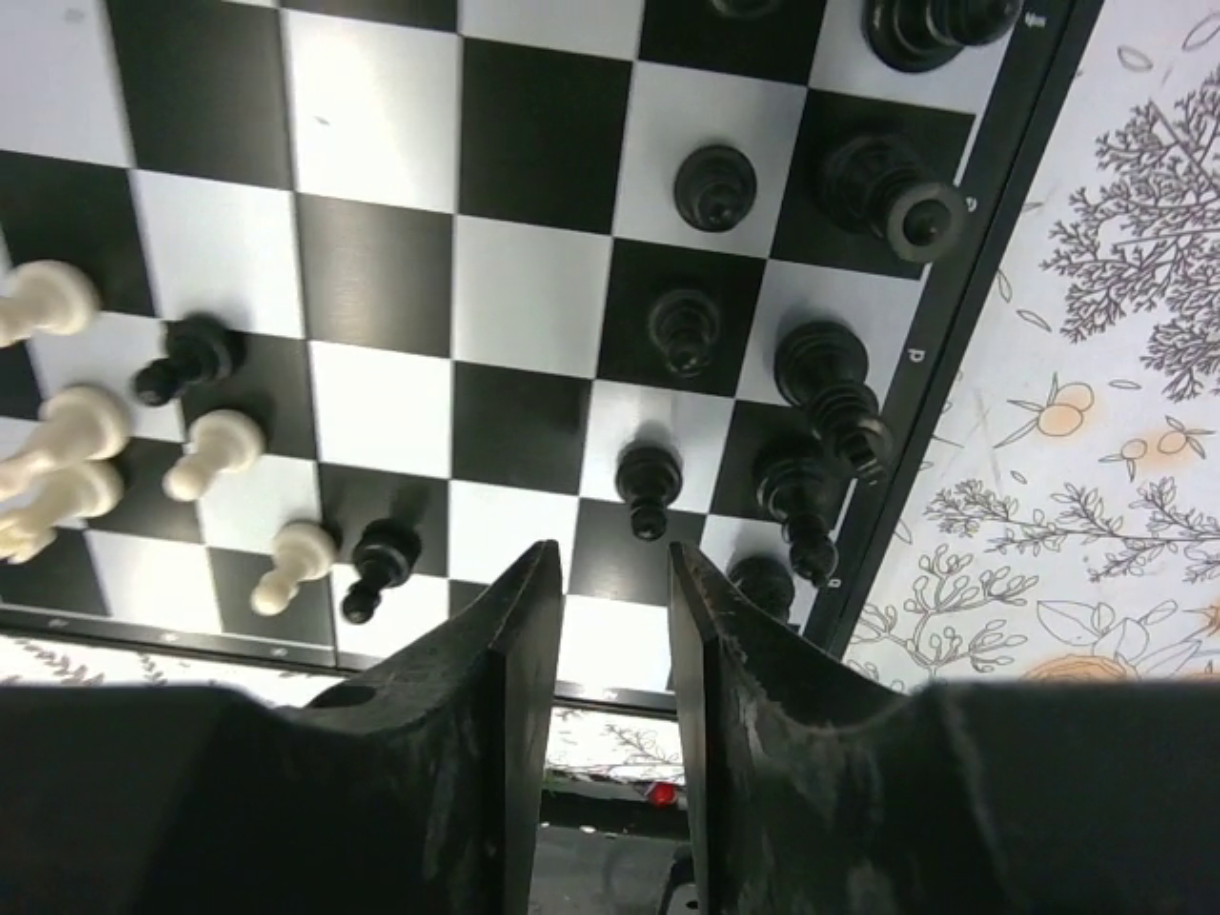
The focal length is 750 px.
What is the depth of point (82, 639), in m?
0.215
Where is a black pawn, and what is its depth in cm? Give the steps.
Pixel: (650, 487)
Edges: (616, 489), (681, 489)
Size in the image = 681 − 616 = 65 px
True size ≈ 1.5 cm
Depth = focal length × true size / size in the image = 750 × 1.5 / 65 = 17.3 cm
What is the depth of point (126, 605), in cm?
20.8
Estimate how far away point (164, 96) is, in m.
0.139
